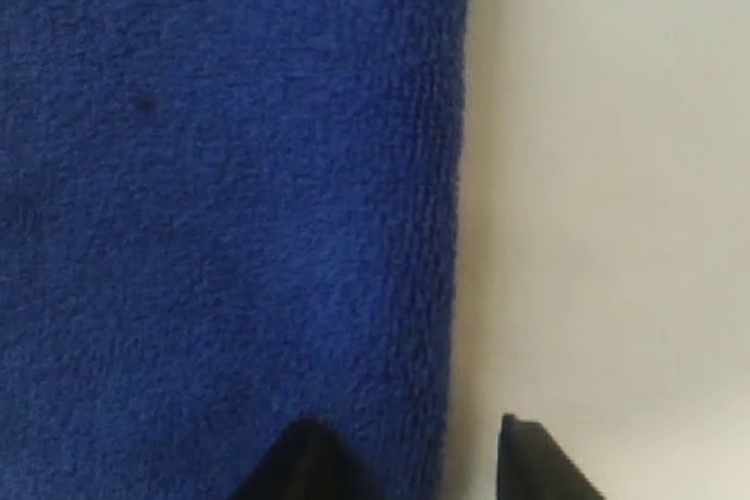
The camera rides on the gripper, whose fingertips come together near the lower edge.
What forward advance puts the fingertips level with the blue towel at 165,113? 0.024m
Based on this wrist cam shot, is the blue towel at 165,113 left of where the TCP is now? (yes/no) yes
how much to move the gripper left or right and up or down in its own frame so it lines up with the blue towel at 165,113 0.037m left and 0.049m up
